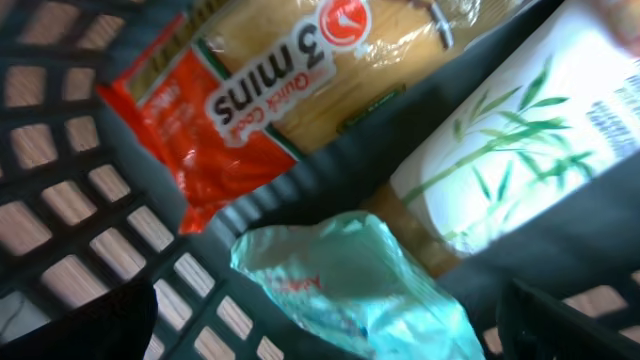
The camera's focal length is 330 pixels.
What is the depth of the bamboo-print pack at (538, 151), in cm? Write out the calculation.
Physical size: about 5.4 cm
Edge pixels: (477, 88), (575, 189)
Size in pixels = sqrt((575 - 477)^2 + (189 - 88)^2) = 141 px
Depth = focal length * physical size / size in pixels = 330 * 5.4 / 141 = 12.6 cm
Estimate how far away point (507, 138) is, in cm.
12.2
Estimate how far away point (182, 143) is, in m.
0.14
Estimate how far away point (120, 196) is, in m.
0.17
